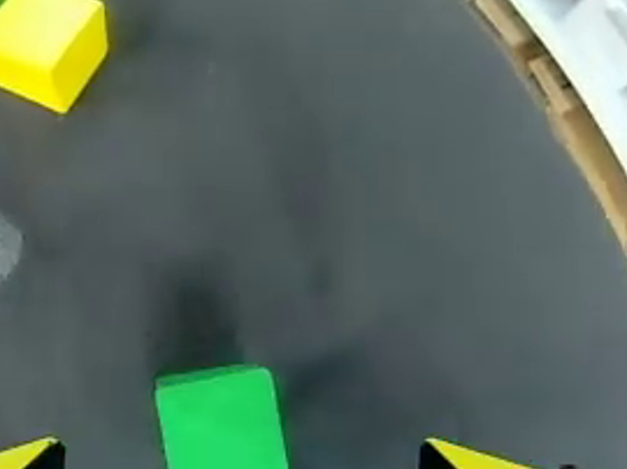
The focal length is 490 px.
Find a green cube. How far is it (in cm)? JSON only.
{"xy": [224, 435], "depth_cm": 11.7}
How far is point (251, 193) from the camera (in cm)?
15.8
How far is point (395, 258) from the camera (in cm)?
16.5
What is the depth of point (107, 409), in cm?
13.9
